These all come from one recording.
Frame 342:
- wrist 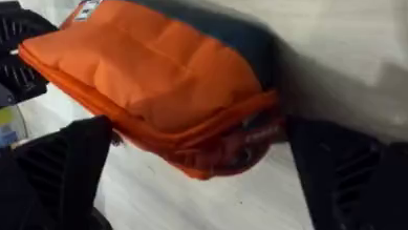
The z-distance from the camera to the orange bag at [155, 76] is 7.8 in.
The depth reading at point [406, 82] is 6.4 in.
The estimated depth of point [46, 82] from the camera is 13.0 in.
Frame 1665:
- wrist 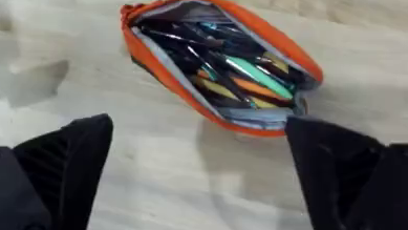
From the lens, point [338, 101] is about 17.5 in away.
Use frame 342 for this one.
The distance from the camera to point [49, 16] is 20.3 in.
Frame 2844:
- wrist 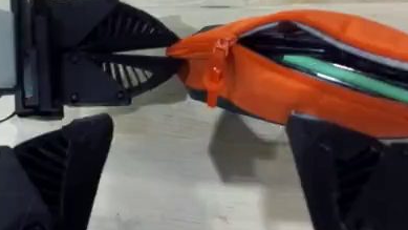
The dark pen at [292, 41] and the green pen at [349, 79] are 2.1 in apart.
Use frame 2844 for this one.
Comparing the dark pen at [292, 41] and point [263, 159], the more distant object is point [263, 159].
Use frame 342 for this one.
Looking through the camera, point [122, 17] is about 9.5 in away.
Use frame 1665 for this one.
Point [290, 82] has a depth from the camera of 16.4 in.
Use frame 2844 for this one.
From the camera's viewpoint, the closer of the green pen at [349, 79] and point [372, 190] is point [372, 190].
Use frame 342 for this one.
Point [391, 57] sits 6.4 in from the camera.
